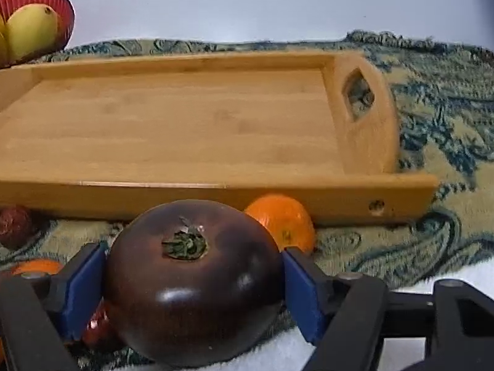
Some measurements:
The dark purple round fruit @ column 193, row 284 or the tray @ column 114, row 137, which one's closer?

dark purple round fruit

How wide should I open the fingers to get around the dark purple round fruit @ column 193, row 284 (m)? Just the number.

0.053

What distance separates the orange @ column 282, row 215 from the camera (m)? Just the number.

0.198

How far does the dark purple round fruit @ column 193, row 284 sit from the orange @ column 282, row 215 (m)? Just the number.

0.086

